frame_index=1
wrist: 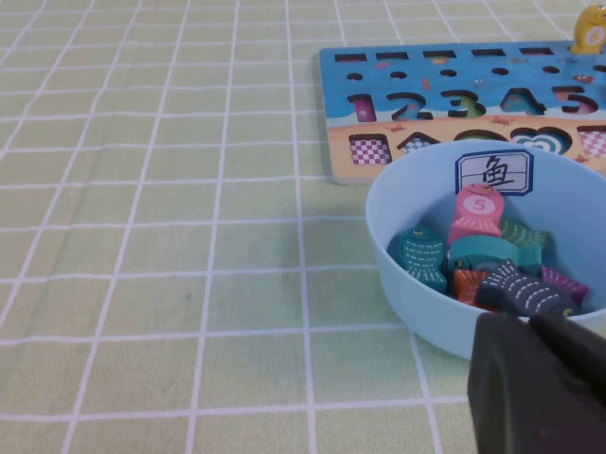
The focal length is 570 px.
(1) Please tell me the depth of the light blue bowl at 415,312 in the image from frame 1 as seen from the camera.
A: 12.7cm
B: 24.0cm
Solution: B
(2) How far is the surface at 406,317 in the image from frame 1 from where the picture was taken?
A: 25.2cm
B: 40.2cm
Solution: A
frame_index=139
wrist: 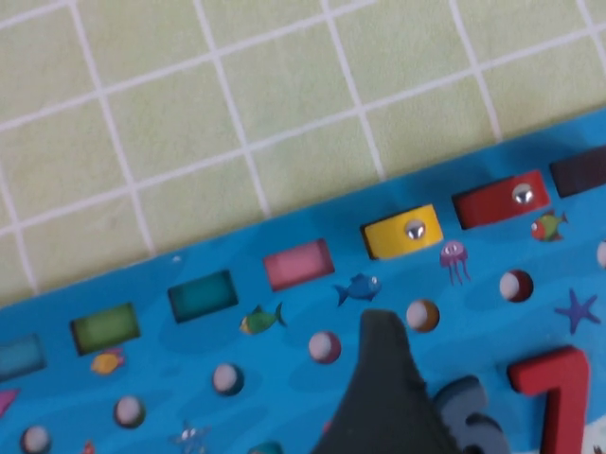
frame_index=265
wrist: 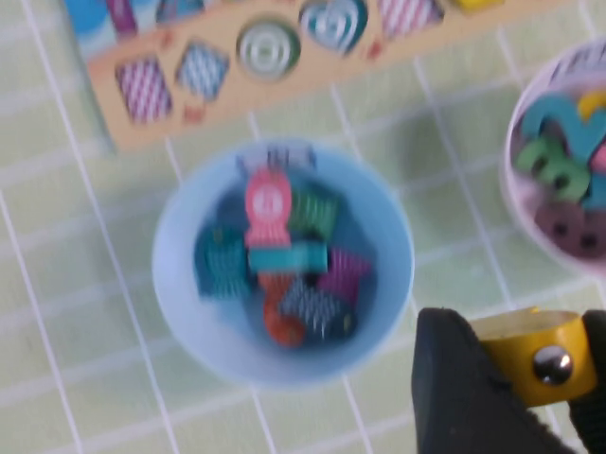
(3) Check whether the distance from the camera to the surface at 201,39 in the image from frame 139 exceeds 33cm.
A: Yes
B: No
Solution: B
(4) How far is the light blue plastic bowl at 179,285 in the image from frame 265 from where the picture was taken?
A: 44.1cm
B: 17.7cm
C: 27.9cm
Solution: C
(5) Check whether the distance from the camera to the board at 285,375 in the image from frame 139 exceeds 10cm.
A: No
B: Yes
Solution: B
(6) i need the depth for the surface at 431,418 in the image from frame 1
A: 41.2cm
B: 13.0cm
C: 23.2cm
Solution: C
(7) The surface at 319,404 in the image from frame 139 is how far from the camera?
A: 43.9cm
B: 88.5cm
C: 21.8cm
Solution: C
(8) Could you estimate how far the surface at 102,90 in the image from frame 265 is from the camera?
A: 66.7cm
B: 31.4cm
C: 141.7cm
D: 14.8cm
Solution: B
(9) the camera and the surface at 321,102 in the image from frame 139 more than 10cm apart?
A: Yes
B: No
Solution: A
